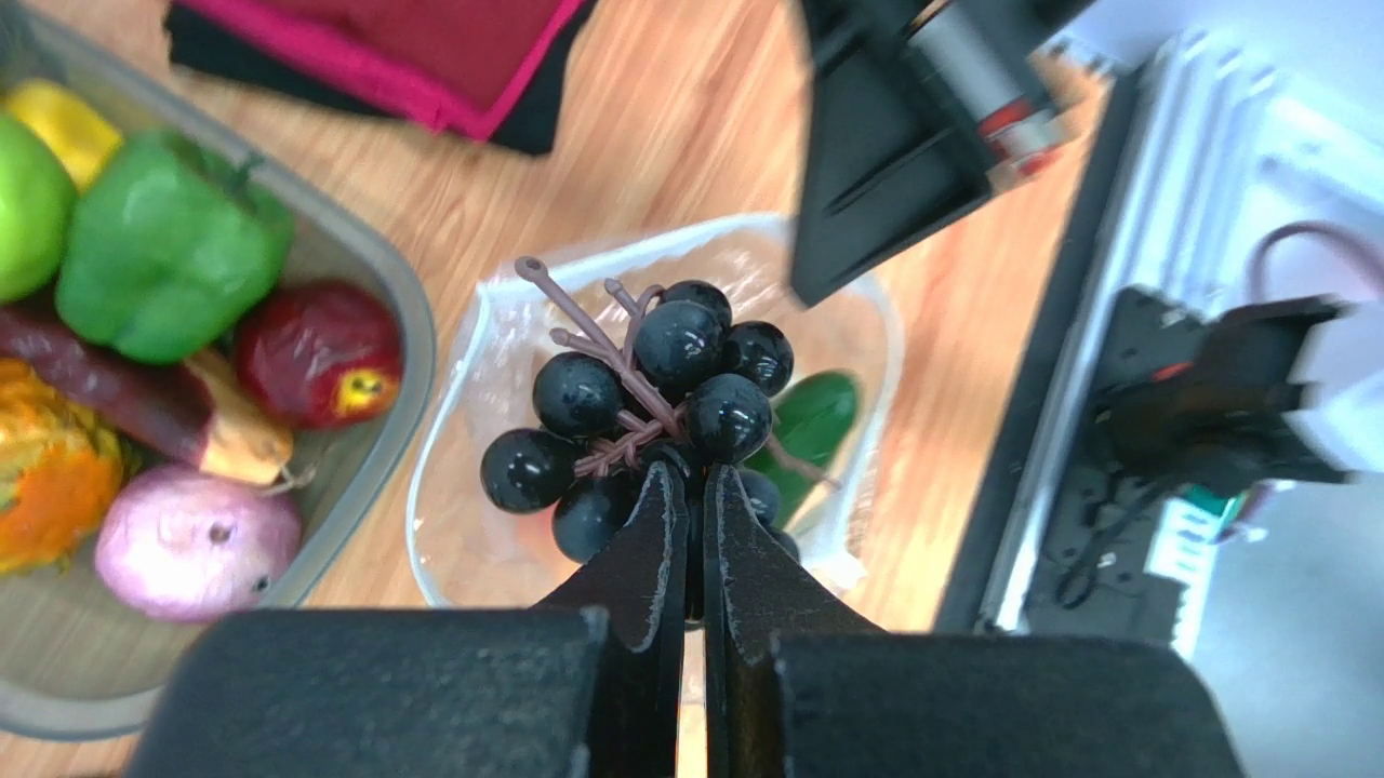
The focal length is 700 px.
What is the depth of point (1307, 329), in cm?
32.5
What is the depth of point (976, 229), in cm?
47.1
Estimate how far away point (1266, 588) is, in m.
0.462
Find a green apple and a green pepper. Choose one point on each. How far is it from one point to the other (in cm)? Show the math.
Green apple: pixel (36, 185), depth ~ 25.7 cm
Green pepper: pixel (180, 236), depth ~ 27.1 cm
Gap across the image ~ 4.5 cm
Depth gap = 27.1 - 25.7 = 1.4 cm
Total distance = sqrt(gap across the image**2 + depth gap**2) = sqrt(4.5**2 + 1.4**2) = 4.7 cm
